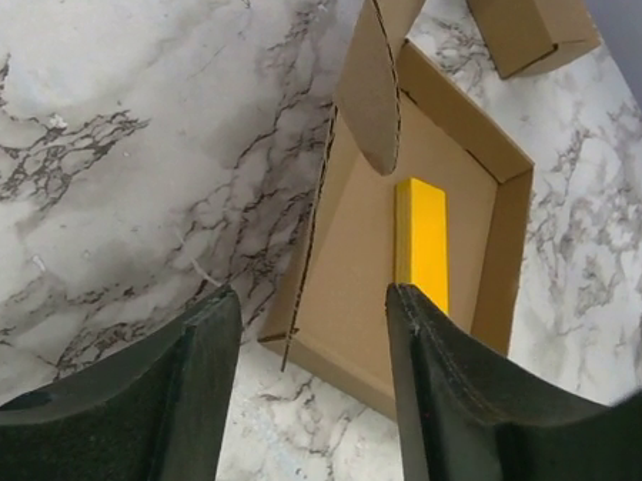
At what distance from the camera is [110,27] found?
10.00 inches

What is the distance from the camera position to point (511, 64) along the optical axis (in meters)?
0.440

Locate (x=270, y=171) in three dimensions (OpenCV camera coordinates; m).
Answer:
(-0.026, -0.035, 0.285)

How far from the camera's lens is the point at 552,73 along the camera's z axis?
1.673 feet

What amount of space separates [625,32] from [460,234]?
0.443 metres

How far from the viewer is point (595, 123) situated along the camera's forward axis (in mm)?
537

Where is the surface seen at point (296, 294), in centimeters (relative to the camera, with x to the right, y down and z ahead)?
(-1.1, 2.4, 24.6)

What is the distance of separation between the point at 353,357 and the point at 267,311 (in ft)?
0.173

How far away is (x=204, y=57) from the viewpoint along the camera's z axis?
0.280m

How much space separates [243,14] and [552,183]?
0.950 ft

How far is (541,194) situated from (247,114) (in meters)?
0.264

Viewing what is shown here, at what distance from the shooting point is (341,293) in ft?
0.952

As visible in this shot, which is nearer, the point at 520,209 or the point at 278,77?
the point at 278,77

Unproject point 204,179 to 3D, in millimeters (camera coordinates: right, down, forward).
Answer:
(-54, -29, 262)

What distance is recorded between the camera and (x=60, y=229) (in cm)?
21.9

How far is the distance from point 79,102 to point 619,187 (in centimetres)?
49.2

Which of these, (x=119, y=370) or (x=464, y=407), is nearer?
(x=464, y=407)

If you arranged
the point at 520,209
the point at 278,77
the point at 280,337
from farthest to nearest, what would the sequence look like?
the point at 520,209 → the point at 278,77 → the point at 280,337

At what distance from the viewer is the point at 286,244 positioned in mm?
280

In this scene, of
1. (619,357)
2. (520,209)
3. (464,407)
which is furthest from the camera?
(619,357)

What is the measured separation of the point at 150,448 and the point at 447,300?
0.830 feet

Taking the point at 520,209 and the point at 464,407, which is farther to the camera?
the point at 520,209

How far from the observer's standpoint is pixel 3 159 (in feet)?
0.700
